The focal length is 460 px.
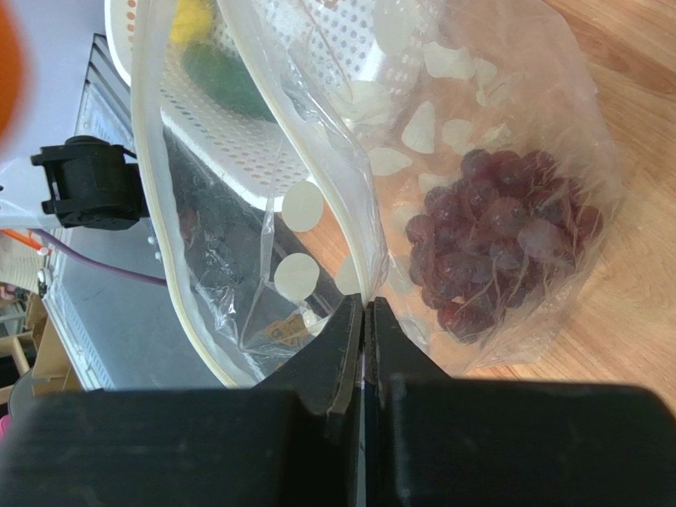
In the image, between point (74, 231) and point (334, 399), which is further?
point (74, 231)

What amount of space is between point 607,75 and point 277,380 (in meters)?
0.277

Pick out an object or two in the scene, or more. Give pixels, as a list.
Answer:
- zipper [153, 190]

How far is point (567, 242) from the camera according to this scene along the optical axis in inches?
10.40

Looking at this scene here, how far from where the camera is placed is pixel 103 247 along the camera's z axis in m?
0.751

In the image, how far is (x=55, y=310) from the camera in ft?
3.111

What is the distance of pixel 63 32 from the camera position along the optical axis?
0.652 metres

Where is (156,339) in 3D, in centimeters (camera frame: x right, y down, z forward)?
(-26.1, 12.4, 67.2)

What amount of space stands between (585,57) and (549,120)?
0.147ft

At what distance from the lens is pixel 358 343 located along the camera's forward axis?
10.3cm

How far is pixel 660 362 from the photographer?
25.8 centimetres

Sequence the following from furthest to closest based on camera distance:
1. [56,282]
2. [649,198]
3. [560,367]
[56,282]
[560,367]
[649,198]

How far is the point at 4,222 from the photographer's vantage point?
0.434m

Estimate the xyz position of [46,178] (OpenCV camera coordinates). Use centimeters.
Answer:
(-27.5, -7.1, 44.2)

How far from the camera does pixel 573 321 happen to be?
11.37 inches

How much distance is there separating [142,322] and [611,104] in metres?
0.659

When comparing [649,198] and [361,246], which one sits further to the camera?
[649,198]
